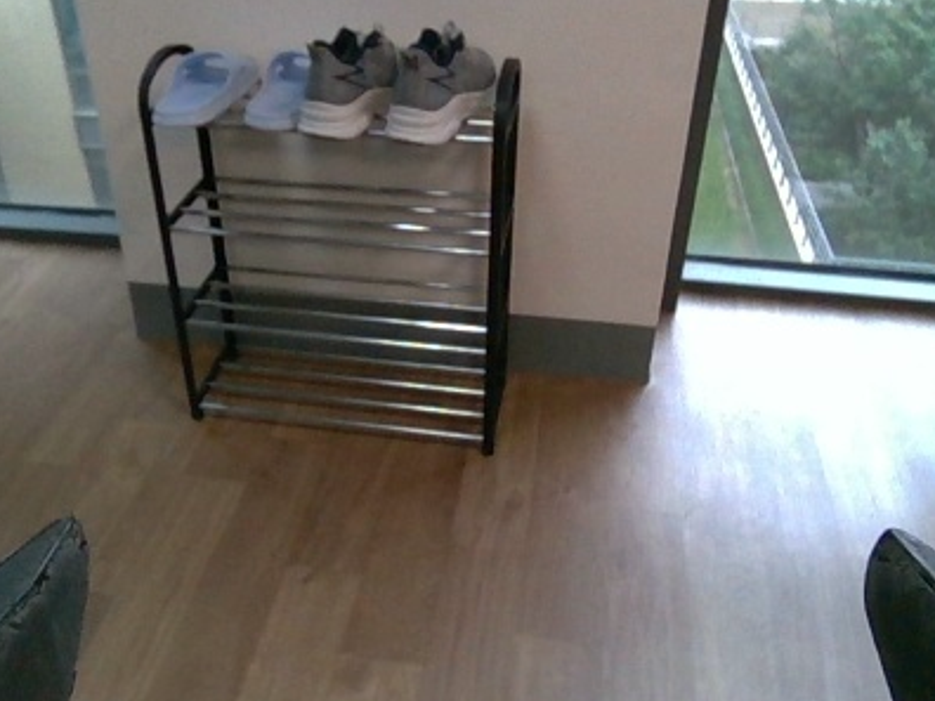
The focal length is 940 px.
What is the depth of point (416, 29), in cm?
120.1
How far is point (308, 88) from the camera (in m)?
1.140
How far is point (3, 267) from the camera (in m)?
1.884
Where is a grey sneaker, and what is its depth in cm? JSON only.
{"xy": [350, 76], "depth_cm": 111.1}
